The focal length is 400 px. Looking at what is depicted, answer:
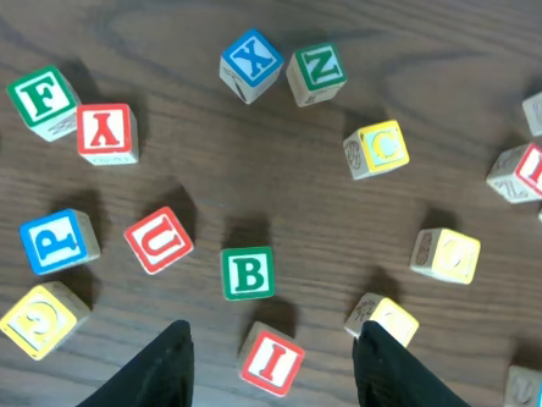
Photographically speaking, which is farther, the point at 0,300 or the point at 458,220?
the point at 458,220

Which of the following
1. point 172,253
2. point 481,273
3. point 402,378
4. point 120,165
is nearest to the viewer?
point 402,378

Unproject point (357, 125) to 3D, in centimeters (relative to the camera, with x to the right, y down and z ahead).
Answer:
(6.3, -5.7, 29.1)

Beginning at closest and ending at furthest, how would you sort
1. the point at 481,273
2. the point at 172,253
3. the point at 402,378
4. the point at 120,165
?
the point at 402,378
the point at 172,253
the point at 120,165
the point at 481,273

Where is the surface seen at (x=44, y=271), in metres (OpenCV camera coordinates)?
(-0.126, 0.038, 0.219)

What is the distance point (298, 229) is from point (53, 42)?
20.7cm

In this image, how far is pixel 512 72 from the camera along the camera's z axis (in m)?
0.318

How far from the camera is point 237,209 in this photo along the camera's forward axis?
0.269 m

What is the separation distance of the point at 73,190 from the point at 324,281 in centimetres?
17.6

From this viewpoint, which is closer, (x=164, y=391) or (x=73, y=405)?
(x=164, y=391)

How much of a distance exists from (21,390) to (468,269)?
0.289 meters

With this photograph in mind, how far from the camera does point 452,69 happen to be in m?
0.310

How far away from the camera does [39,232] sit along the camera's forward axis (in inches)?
8.68

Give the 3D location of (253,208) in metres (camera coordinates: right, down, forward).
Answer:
(-0.012, 0.003, 0.271)

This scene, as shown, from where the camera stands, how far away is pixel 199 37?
27.9cm

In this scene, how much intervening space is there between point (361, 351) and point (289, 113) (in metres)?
0.221

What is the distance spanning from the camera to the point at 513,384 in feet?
0.918

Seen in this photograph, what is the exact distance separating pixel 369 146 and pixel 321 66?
0.198 feet

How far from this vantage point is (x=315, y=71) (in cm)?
25.8

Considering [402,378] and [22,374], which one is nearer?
[402,378]

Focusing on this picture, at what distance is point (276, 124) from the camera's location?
0.280 m

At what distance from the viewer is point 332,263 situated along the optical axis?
0.276 m

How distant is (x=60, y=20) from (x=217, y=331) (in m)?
0.233
